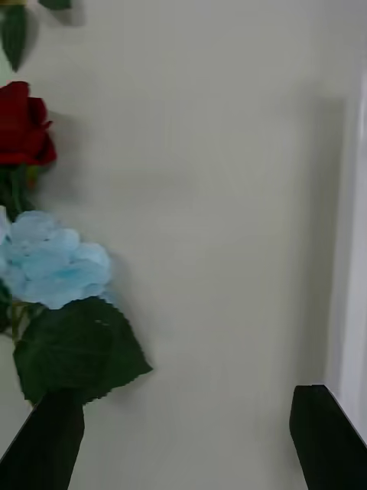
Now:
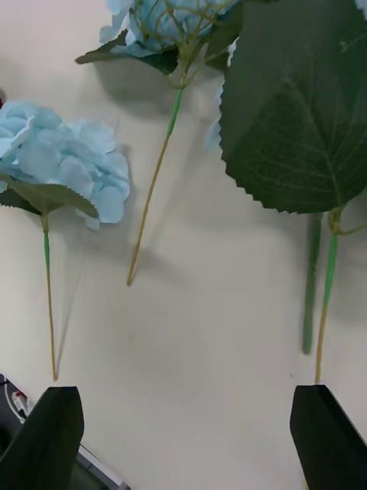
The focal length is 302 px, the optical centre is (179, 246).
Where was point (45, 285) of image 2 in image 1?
out of view
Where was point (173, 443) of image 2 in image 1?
out of view
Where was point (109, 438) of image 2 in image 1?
out of view
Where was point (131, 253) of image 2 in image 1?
out of view
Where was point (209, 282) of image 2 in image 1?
out of view
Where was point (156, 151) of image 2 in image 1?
out of view
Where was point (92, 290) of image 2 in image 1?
out of view
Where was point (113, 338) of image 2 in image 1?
out of view
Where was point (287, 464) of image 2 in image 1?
out of view
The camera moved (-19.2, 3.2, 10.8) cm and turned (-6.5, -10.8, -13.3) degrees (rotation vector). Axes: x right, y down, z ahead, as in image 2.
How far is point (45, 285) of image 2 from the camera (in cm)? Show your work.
In image 1: out of view, so can't triangulate
Estimated depth ≈ 34.4 cm
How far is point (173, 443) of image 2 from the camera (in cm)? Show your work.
In image 1: out of view, so can't triangulate
Estimated depth ≈ 27.4 cm
